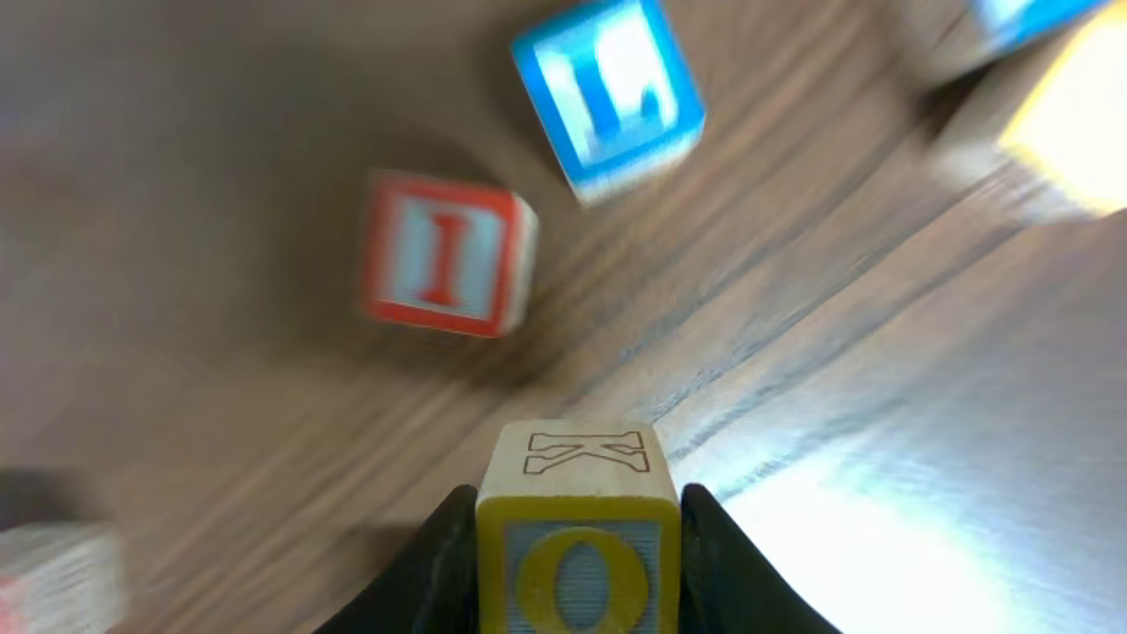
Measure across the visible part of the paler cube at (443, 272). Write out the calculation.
Actual size ~ 3.0 cm
Endpoints: (434, 329), (459, 183)
Size in the image = sqrt((459 - 434)**2 + (329 - 183)**2) = 148 px
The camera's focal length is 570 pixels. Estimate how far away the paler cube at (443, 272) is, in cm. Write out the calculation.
Distance = focal length * actual size / size in the image = 570 * 3.0 / 148 = 11.6 cm
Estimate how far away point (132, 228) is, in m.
0.150
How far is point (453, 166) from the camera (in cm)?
14.5
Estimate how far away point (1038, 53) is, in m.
0.113
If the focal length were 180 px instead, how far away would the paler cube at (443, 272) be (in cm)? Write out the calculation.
Distance = focal length * actual size / size in the image = 180 * 3.0 / 148 = 3.6 cm
